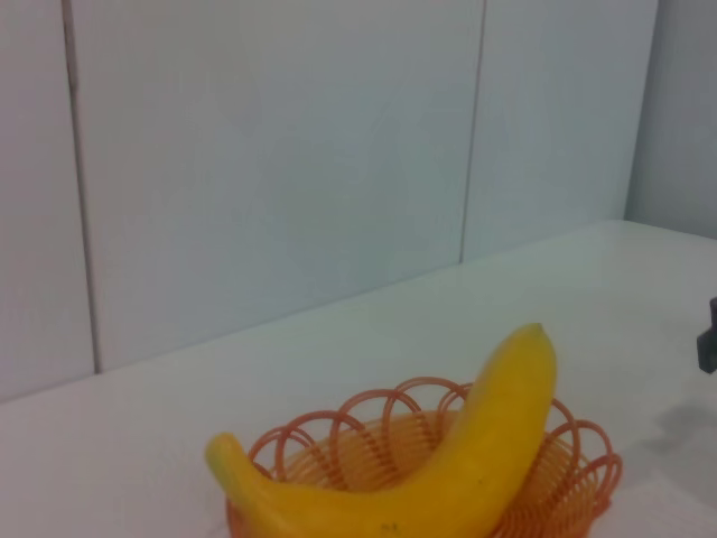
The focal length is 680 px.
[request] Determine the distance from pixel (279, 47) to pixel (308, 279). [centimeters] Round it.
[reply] 18 centimeters.
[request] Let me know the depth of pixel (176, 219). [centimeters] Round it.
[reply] 45 centimeters.
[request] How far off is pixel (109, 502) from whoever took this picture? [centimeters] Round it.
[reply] 33 centimeters.
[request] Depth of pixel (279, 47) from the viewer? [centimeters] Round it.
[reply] 46 centimeters.
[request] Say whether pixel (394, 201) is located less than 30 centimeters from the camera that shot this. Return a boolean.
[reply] False
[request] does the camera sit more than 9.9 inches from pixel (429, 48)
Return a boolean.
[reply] True
